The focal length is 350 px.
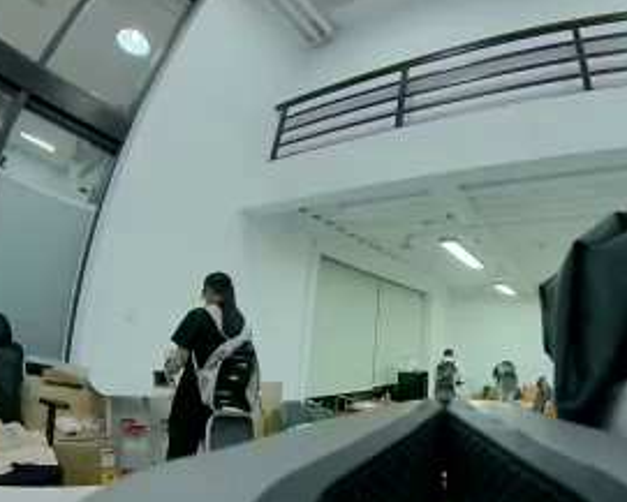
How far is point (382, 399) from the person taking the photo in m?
5.431

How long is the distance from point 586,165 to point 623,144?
0.977ft

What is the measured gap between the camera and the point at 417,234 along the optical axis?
3737 mm

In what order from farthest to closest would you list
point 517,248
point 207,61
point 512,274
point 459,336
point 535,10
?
1. point 459,336
2. point 512,274
3. point 517,248
4. point 207,61
5. point 535,10

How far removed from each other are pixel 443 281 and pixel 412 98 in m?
4.543

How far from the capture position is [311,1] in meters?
3.781

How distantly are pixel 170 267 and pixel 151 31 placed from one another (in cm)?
228.8

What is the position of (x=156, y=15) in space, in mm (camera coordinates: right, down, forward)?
(-1747, -2287, 3252)

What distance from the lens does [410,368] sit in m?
5.882

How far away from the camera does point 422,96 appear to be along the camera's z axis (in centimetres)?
274.0

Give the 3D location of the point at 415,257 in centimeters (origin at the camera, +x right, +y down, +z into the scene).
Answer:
(157.1, 11.9, 535.4)

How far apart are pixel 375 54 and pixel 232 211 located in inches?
85.56

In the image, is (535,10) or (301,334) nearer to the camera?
(535,10)

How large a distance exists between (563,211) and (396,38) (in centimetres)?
252.9

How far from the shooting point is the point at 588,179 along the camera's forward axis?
2.204 metres

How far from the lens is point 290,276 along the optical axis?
4.143 meters

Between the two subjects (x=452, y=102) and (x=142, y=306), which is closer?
(x=452, y=102)

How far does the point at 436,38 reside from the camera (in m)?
2.887

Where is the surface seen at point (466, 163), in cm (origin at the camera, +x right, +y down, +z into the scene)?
(99.2, -60.0, 213.4)

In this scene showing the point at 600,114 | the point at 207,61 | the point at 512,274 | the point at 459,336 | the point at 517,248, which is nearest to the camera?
the point at 600,114

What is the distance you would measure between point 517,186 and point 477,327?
13.859 ft

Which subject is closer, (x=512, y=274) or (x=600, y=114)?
(x=600, y=114)

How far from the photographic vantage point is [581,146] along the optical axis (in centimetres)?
162.0
